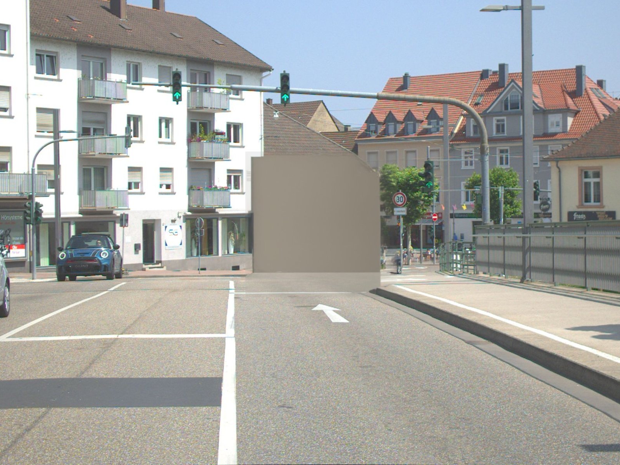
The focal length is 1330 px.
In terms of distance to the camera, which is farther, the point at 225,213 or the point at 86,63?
the point at 225,213

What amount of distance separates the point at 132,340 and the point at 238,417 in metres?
6.58

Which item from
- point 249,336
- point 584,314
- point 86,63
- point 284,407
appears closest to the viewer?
point 284,407

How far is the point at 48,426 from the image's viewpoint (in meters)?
9.66

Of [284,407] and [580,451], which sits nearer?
[580,451]

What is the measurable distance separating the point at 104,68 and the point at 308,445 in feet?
204

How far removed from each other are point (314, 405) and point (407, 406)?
2.48 feet

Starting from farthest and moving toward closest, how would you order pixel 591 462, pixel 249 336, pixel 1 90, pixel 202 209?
1. pixel 202 209
2. pixel 1 90
3. pixel 249 336
4. pixel 591 462

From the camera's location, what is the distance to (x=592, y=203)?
2876 inches

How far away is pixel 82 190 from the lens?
67711 millimetres

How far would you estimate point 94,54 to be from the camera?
68538 millimetres

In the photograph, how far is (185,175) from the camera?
75.1 meters

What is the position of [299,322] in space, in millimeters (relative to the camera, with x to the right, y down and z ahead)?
(-159, 1332, 19874)

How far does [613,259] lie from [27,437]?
15824 mm

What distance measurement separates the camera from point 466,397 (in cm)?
1138

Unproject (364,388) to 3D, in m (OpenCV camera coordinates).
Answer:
(0.49, 1.39, 11.90)

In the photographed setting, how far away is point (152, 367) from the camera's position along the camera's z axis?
44.4 ft

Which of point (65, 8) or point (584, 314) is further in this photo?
point (65, 8)

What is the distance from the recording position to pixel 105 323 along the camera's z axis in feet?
64.2

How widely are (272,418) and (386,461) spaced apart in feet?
6.07

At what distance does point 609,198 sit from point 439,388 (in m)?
63.1

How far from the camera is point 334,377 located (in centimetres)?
1268

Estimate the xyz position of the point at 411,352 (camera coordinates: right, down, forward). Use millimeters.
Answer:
(1169, 1367, 15244)
